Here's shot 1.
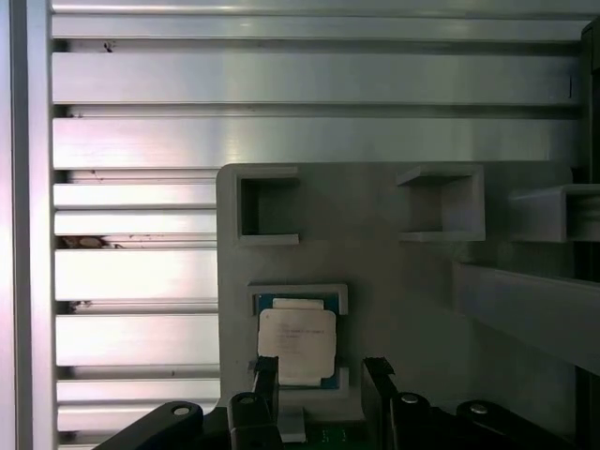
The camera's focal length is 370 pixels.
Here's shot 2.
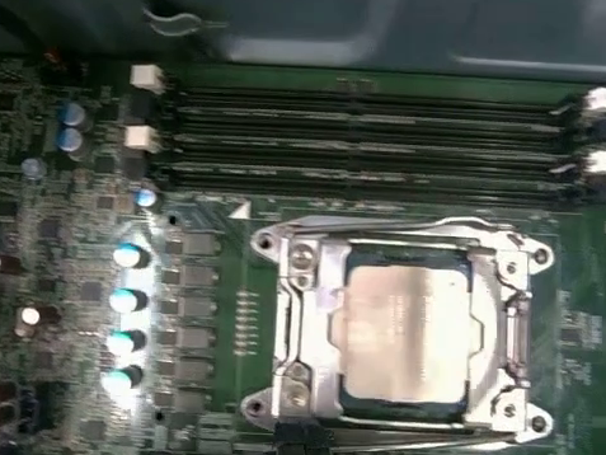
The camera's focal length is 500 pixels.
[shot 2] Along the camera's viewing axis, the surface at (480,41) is 168 mm out.
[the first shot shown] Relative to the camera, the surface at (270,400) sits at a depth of 114 mm.
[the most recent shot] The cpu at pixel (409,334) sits 165 mm from the camera.
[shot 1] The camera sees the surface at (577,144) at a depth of 230 mm.
